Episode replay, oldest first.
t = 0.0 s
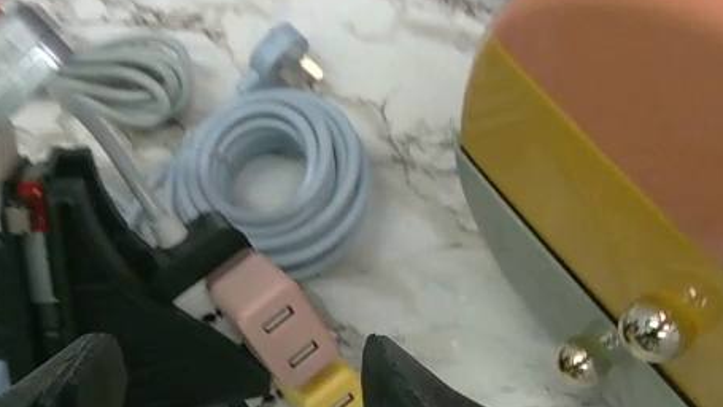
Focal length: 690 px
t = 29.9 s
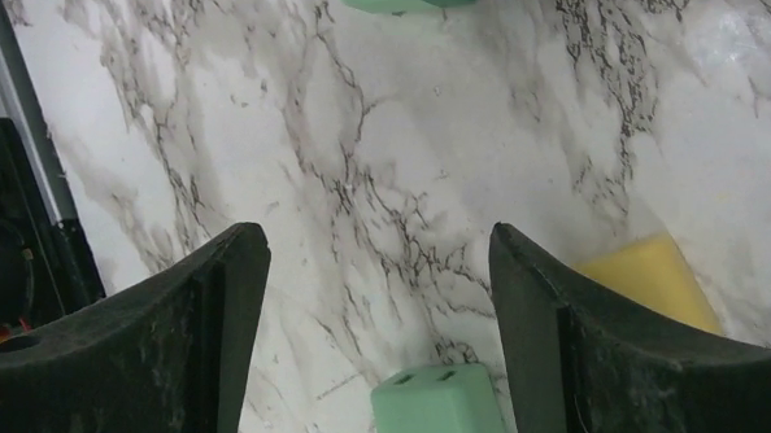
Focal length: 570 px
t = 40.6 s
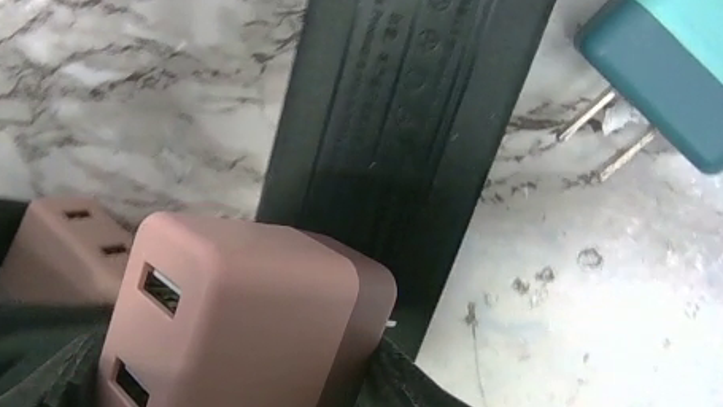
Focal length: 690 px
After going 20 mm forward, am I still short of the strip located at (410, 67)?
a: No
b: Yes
b
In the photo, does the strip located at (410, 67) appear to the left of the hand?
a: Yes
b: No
b
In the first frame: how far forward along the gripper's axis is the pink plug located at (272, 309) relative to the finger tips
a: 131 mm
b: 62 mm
b
